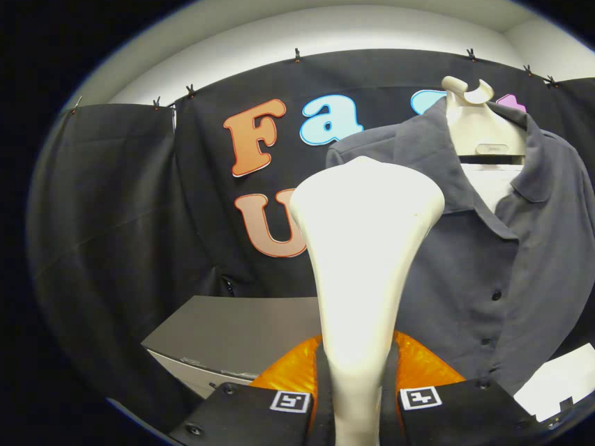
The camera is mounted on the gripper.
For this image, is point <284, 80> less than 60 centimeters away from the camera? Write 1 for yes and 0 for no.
0
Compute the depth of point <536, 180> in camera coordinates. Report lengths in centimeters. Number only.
15.4
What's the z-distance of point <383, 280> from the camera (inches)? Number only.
3.8
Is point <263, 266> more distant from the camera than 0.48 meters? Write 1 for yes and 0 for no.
1
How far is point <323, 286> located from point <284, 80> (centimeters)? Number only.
108.8
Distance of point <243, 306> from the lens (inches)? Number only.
22.3
